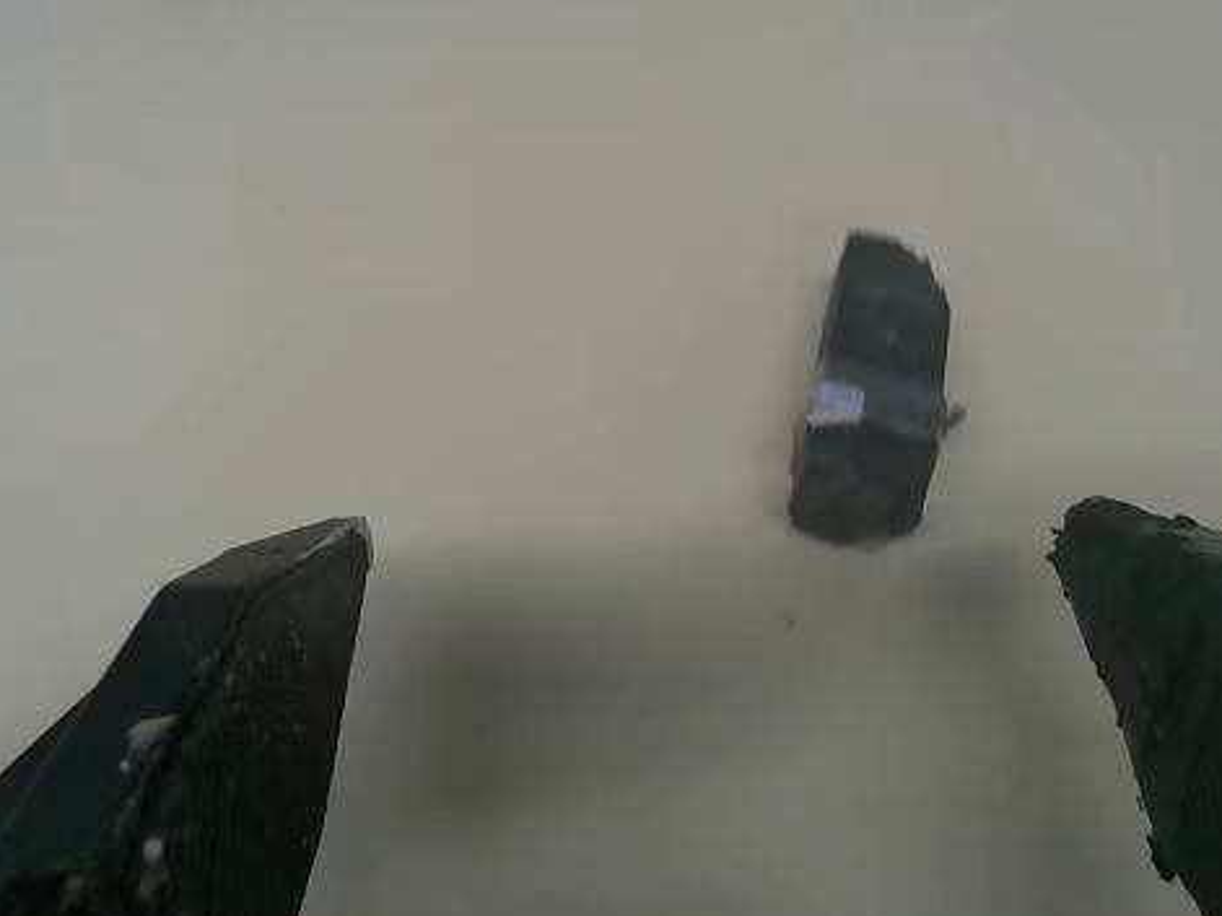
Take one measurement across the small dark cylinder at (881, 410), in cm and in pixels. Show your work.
Physical size ≈ 4.1 cm
Opposite edges: (851, 544), (918, 253)
Apparent size = sqrt((918 - 851)^2 + (544 - 253)^2) = 299 px
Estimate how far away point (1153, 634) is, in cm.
8.4
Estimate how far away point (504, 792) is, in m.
0.106
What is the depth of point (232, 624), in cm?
7.0
